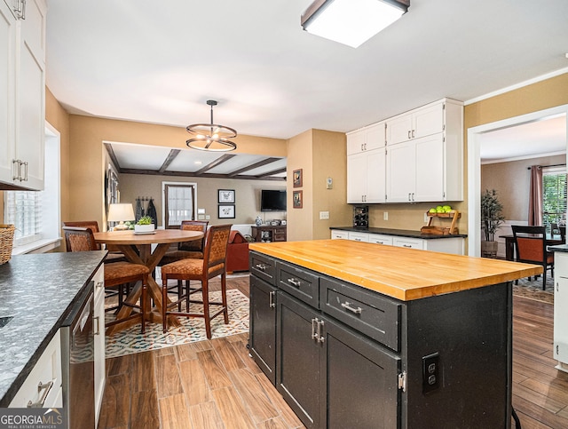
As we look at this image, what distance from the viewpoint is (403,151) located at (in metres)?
4.18

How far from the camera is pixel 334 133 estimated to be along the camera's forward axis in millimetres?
5141

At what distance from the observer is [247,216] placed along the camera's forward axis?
10.1 metres

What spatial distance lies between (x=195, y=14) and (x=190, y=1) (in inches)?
5.0

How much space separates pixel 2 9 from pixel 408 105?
3.77 metres

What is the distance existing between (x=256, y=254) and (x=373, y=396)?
1.26 metres

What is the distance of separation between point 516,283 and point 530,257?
461 millimetres

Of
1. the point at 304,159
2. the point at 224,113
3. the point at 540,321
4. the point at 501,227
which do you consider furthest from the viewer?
the point at 501,227

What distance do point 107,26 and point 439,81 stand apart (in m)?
2.97

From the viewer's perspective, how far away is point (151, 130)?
4.62 metres

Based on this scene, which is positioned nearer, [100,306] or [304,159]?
[100,306]

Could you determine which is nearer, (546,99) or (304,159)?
(546,99)

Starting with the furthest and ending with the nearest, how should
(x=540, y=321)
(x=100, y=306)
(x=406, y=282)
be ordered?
(x=540, y=321)
(x=100, y=306)
(x=406, y=282)

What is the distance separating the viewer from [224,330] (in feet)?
9.79

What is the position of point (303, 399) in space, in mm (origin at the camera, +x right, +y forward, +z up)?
(105, 1615, -970)

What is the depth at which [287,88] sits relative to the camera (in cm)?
326

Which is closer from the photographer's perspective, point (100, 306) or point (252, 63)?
point (100, 306)

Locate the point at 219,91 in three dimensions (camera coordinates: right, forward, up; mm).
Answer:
(-701, 3352, 1335)

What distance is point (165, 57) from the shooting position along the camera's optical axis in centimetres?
259

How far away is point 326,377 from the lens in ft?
4.64

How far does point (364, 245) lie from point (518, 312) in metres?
2.50

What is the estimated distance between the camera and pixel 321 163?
5.02 meters

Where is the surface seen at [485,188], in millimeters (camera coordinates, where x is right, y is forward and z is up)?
(5200, 7953, 666)
